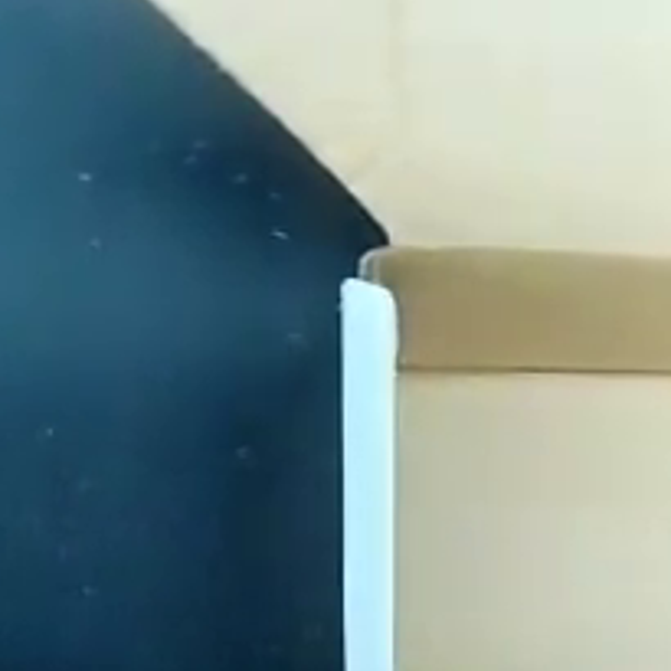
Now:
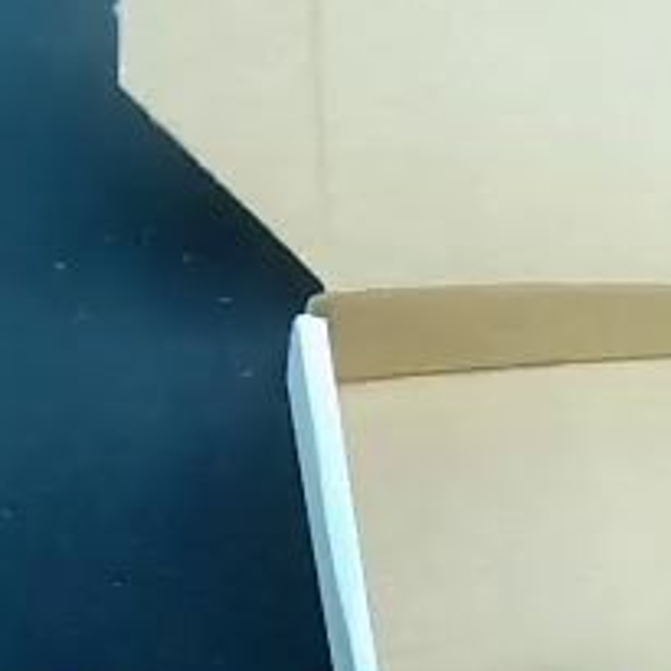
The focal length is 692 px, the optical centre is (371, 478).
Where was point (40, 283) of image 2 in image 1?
[69, 206]
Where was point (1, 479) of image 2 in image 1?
out of view
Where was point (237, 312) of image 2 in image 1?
[291, 255]
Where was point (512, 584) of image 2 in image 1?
[610, 659]
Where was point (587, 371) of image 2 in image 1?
out of view
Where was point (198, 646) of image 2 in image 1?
out of view
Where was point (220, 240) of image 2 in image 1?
[289, 164]
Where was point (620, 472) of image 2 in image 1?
out of view
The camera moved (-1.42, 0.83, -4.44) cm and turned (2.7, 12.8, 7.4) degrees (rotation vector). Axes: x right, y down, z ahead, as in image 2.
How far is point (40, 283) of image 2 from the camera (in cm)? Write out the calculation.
In image 1: (69, 206)
Lens distortion: too large to triangulate
Depth ≈ 15.9 cm
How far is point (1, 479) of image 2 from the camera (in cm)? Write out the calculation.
In image 1: out of view, so can't triangulate
Depth ≈ 14.9 cm
